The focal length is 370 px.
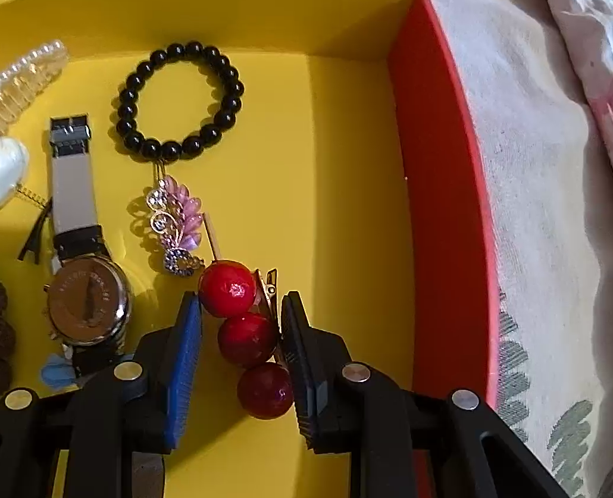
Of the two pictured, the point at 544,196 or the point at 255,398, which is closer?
the point at 255,398

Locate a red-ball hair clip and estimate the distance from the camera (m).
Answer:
[247,338], 0.110 m

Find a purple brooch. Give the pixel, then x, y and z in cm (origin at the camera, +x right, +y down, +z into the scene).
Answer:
(172, 219), at (-5.0, -1.1, 13.3)

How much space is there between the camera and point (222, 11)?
0.144 m

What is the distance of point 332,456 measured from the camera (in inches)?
5.13

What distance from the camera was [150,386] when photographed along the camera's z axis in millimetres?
73

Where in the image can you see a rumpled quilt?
[604,38]

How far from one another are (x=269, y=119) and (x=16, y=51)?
158 millimetres

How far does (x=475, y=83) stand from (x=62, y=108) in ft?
0.759

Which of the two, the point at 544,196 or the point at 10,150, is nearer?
the point at 10,150

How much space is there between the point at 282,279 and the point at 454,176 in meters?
0.075

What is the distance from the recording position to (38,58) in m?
0.128

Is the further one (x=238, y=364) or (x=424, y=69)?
(x=424, y=69)

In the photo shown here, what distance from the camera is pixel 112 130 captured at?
14.9 cm

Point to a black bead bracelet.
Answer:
[181,100]

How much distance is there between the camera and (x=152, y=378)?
75 millimetres

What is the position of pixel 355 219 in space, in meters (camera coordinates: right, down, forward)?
(0.020, -0.012, 0.154)

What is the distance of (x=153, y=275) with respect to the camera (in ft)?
0.447

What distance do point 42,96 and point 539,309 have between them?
0.292m

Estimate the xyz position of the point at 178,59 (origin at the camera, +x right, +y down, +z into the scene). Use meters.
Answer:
(-0.062, -0.096, 0.161)

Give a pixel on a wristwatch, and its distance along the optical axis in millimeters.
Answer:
(89,300), 119 millimeters

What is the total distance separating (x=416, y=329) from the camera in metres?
0.144
